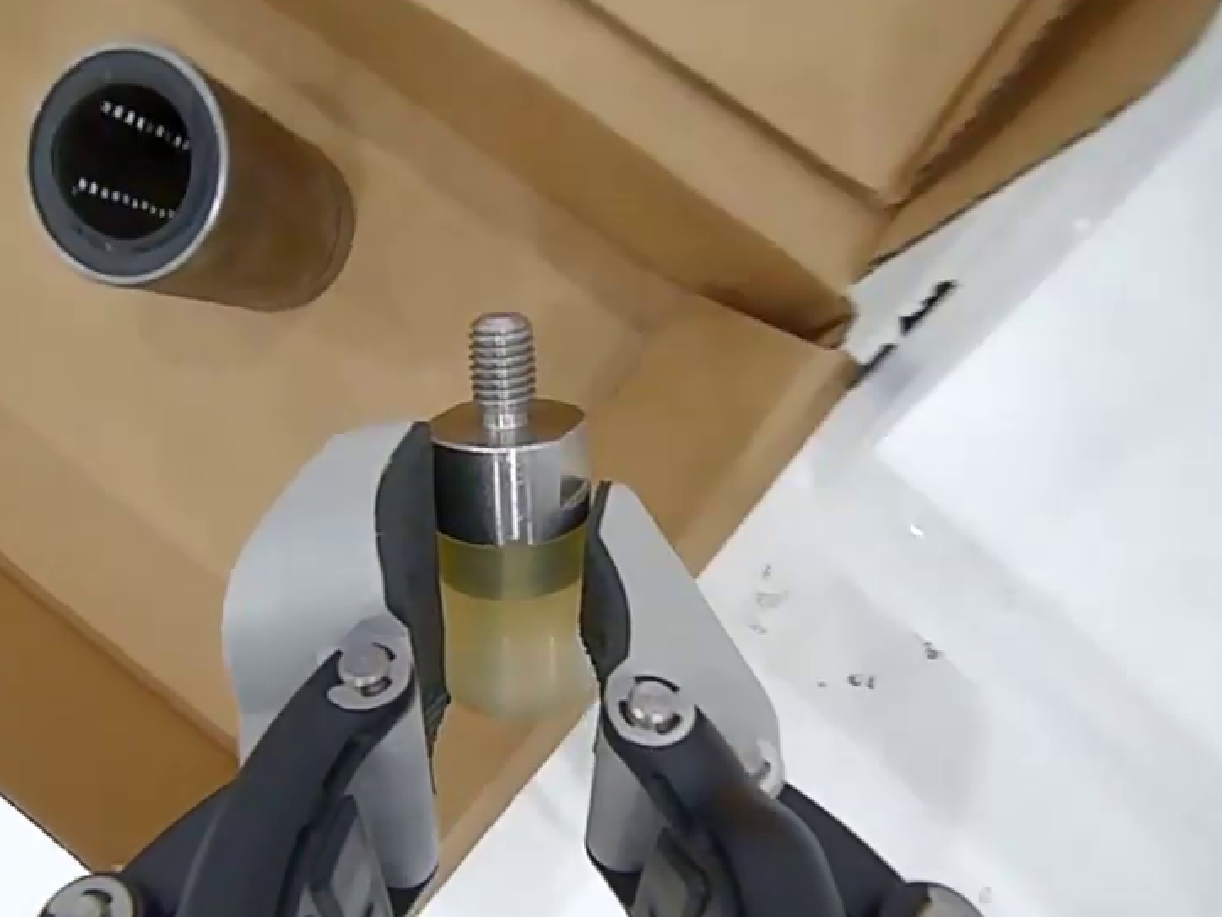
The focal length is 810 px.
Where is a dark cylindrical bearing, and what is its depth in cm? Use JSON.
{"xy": [162, 181], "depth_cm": 19.3}
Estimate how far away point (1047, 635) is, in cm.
21.7
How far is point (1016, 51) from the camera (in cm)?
13.6
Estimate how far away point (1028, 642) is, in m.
0.22
